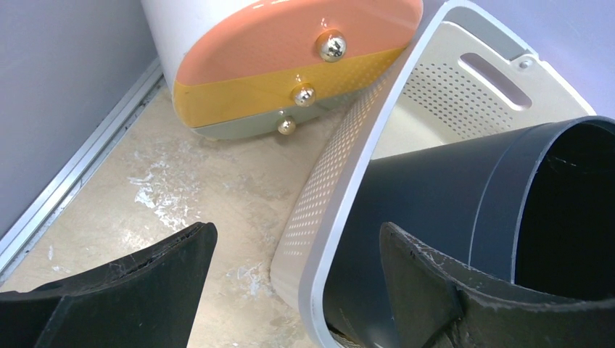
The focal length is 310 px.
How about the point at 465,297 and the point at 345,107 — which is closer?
the point at 465,297

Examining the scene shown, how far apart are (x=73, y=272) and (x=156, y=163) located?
0.464 ft

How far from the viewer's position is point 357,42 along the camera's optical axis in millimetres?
258

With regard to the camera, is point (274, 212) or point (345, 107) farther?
point (345, 107)

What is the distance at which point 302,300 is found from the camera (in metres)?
0.218

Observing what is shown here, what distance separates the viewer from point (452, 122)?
48.5cm

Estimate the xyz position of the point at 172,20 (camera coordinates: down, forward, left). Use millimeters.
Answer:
(-108, 213, 96)

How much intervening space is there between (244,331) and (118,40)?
36.6 cm

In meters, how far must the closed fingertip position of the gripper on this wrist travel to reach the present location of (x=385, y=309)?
0.130

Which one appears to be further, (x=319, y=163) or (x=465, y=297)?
(x=319, y=163)

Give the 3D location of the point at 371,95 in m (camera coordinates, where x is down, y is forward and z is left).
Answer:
(-0.088, 0.335, -0.064)

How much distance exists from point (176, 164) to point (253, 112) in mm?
137

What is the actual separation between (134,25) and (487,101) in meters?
0.462

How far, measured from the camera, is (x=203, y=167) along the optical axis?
39.1 centimetres

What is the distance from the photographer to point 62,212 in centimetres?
33.4

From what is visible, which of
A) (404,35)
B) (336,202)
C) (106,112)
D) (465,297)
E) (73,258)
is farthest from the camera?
(106,112)

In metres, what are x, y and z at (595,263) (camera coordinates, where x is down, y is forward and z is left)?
(0.076, 0.272, -0.250)

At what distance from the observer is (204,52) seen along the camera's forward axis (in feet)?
0.654

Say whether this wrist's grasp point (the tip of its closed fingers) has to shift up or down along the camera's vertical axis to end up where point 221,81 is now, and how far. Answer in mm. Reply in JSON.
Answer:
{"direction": "up", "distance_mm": 97}

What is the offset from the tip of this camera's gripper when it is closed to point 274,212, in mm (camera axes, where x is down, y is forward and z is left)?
(21, 262, 42)

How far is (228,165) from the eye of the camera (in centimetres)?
40.2

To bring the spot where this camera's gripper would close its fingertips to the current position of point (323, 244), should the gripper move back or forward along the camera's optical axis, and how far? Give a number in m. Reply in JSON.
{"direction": "forward", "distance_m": 0.072}

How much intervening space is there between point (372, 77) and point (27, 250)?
403mm

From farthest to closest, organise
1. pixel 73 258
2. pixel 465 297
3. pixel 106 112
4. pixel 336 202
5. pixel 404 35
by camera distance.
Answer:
1. pixel 106 112
2. pixel 73 258
3. pixel 404 35
4. pixel 336 202
5. pixel 465 297

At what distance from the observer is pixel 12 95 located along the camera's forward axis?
25.8 cm

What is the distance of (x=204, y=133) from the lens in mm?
322

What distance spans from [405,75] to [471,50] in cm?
16.9
